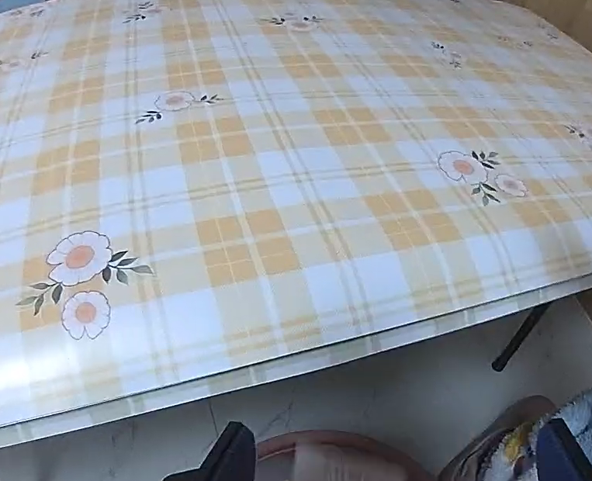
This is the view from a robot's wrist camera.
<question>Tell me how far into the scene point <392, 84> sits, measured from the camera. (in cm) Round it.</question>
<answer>42 cm</answer>
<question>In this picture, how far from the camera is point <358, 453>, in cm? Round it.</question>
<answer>42 cm</answer>
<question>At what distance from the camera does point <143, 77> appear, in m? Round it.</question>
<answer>0.39 m</answer>
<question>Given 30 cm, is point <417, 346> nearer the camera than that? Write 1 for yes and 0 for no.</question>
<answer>0</answer>
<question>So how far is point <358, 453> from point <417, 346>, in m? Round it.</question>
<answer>0.42 m</answer>
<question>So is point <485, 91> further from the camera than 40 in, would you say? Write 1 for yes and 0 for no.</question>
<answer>0</answer>
